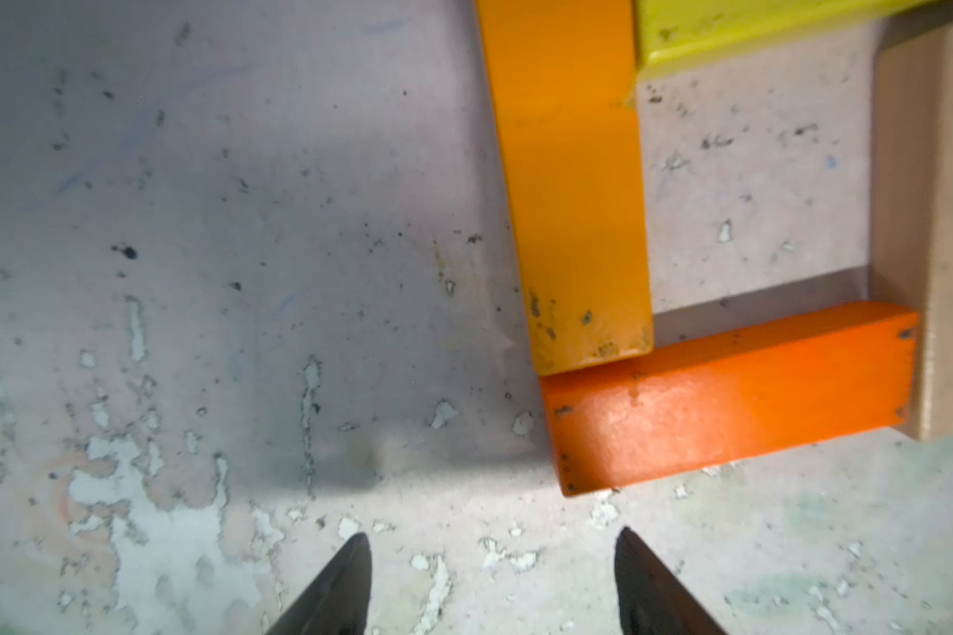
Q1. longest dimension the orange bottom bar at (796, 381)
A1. 90 mm

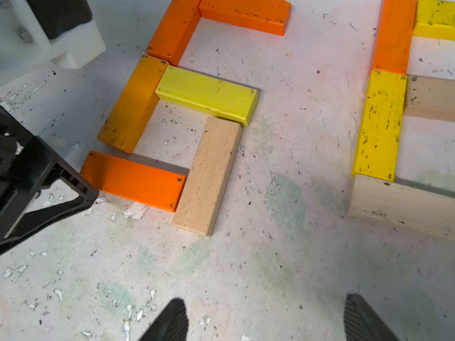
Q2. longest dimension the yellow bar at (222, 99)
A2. 92 mm

